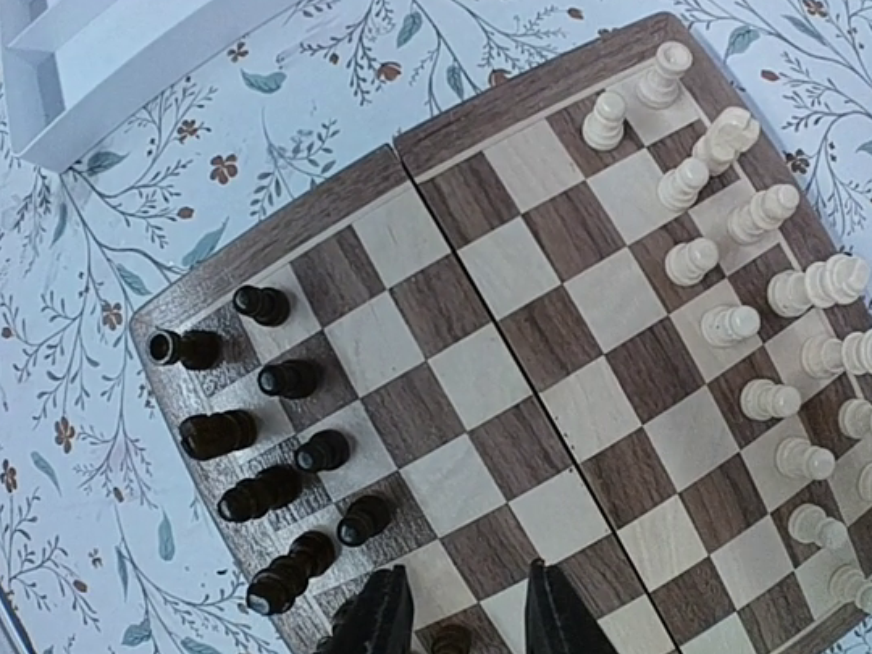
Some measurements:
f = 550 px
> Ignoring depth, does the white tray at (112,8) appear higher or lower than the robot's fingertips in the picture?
Higher
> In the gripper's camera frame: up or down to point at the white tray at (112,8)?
Up
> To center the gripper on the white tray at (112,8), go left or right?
Left
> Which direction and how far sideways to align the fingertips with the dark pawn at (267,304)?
Left: 7.1 cm
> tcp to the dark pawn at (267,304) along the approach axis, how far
11.5 cm
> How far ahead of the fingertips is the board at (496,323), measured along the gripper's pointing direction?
11.9 cm
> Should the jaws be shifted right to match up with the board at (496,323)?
Yep
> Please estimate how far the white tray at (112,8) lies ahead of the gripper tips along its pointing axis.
26.5 cm
